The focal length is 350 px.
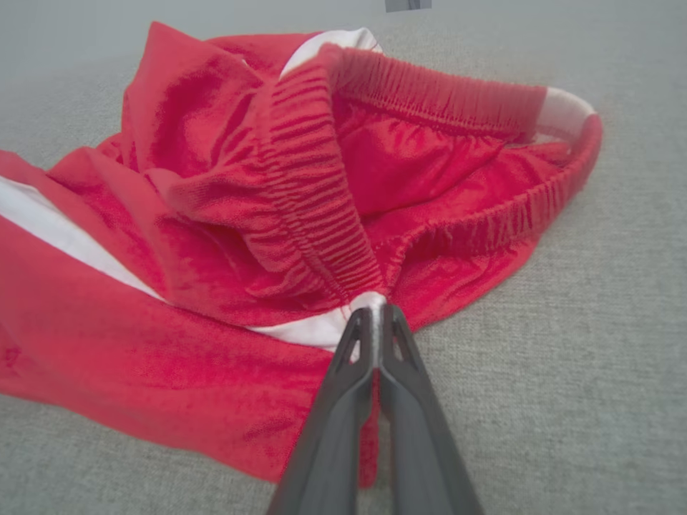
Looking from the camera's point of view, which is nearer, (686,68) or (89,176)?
(89,176)

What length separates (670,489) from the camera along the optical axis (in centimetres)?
7.3

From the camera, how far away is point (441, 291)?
0.113 meters

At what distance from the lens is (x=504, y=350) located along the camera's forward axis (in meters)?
0.100

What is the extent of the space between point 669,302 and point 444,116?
9.4 cm

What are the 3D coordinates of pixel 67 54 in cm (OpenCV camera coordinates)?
(-55.5, -41.0, 76.6)

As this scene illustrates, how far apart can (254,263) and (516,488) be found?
0.307ft

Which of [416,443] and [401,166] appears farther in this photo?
[401,166]

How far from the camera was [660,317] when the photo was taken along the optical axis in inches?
3.75

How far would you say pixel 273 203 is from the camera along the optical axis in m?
0.095

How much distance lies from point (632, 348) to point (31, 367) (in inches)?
7.74

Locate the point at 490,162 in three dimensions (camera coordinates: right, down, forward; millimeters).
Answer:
(55, -36, 131)

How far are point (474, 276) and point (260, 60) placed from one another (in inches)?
5.34

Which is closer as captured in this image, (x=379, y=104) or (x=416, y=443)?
(x=416, y=443)

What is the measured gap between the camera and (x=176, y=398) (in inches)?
4.09

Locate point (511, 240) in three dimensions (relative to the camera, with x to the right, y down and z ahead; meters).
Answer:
(0.056, -0.006, 0.116)

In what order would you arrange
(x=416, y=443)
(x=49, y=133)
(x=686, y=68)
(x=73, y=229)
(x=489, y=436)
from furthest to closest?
(x=49, y=133) → (x=686, y=68) → (x=73, y=229) → (x=489, y=436) → (x=416, y=443)

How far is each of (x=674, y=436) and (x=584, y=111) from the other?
101 millimetres

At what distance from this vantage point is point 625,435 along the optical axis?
82 millimetres

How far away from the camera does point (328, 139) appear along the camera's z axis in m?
0.092

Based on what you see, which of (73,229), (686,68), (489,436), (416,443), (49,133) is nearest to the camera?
(416,443)

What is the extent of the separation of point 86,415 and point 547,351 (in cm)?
14.9

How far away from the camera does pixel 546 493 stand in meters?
0.079
